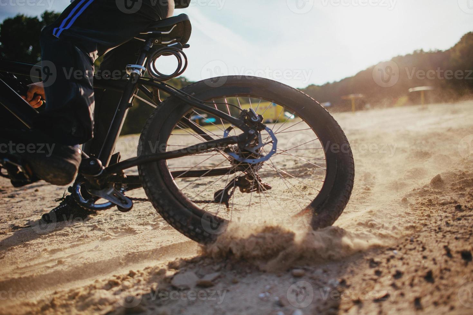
Need to know the nearer one: the black sneaker at column 66, row 211 or the bicycle rear wheel at column 244, row 184.
The bicycle rear wheel
Could you tell me how far apart the bicycle rear wheel at column 244, row 184 and the black sneaker at column 66, row 211 really are, in centimetres?
76.8 cm
Between the surface at column 57, row 98 and the surface at column 235, row 257, how far is it, in centimetres?
58.1 cm
i need the depth for the surface at column 289, row 247
Use centimetres.
75.9 cm
